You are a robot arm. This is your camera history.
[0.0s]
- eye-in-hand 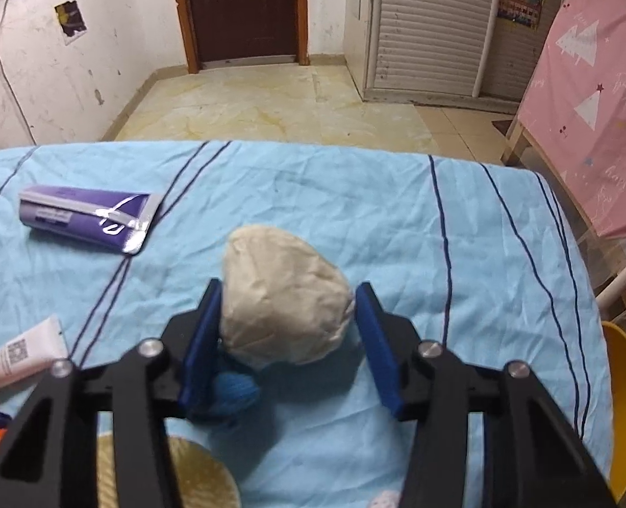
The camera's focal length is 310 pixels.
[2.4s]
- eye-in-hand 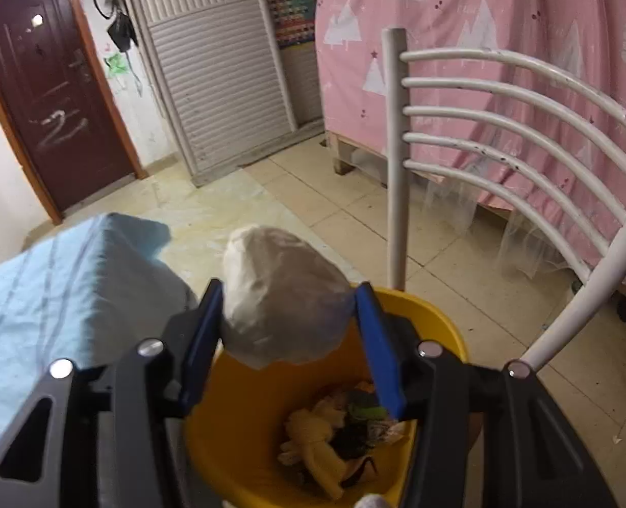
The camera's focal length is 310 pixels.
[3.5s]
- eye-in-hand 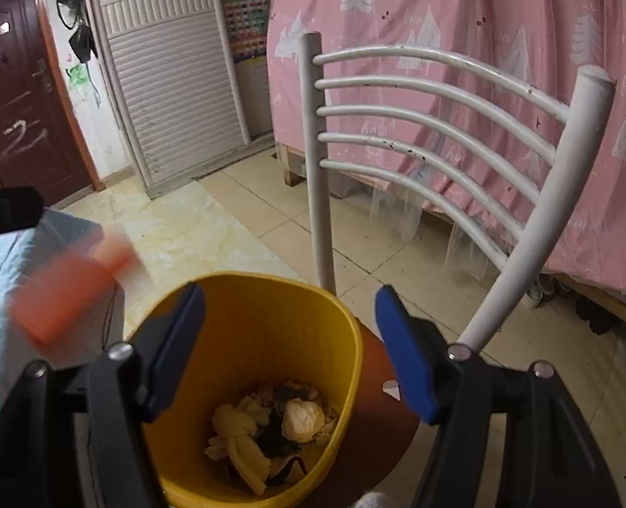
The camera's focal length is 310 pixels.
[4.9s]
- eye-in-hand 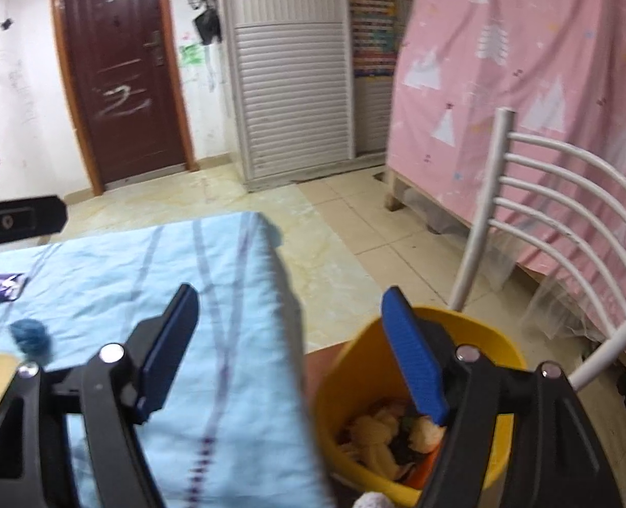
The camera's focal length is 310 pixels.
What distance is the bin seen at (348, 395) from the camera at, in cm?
About 40.6 cm
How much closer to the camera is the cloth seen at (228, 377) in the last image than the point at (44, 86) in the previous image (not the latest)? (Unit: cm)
115.7 cm
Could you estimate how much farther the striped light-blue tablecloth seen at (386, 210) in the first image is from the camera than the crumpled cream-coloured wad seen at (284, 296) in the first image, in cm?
About 6.7 cm
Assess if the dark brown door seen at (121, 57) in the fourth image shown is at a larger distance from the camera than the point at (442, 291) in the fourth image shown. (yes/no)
Yes
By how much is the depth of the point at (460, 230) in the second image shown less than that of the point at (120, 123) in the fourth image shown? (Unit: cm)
81.9 cm
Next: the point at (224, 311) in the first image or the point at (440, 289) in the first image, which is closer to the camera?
The point at (224, 311) in the first image
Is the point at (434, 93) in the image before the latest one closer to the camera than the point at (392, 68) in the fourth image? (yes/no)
Yes
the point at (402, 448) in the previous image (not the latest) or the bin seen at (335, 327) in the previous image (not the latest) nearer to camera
The bin seen at (335, 327) in the previous image (not the latest)
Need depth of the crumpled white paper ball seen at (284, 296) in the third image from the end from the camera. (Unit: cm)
About 10.3 cm
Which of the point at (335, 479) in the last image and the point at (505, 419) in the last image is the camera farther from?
The point at (505, 419) in the last image
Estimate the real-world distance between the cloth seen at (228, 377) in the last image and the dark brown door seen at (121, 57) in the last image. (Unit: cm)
About 242.5 cm
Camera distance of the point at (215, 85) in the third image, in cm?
About 164.7 cm
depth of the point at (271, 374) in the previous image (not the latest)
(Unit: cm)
About 42.1 cm
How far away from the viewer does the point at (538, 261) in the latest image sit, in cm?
About 87.4 cm
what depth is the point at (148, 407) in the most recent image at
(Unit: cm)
About 6.4 cm
